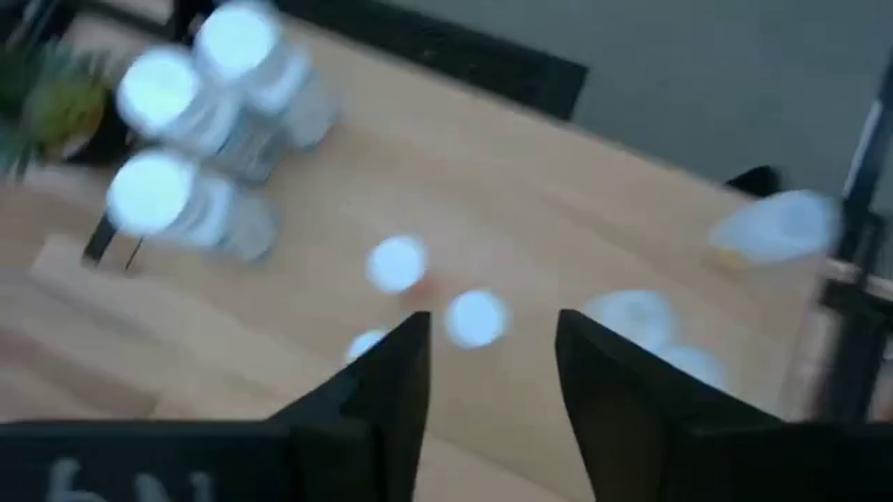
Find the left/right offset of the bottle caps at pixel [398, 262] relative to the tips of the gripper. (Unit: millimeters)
44 to the left

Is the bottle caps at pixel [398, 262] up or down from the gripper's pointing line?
down

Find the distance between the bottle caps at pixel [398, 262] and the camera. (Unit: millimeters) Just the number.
279

